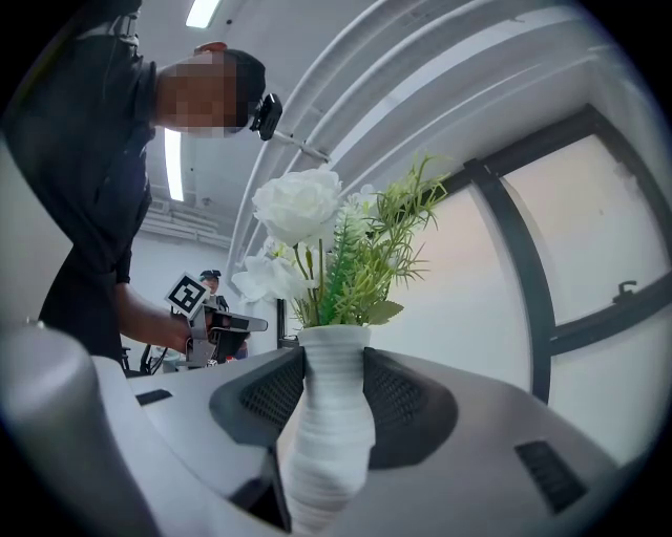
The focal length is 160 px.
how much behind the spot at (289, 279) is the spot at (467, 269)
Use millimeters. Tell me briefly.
by 514 millimeters

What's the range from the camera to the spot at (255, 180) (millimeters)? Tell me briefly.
853 millimeters from the camera.

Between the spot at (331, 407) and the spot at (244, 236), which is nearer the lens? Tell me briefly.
The spot at (331, 407), by the look of it.

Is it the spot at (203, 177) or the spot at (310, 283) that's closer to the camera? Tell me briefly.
The spot at (310, 283), I think.

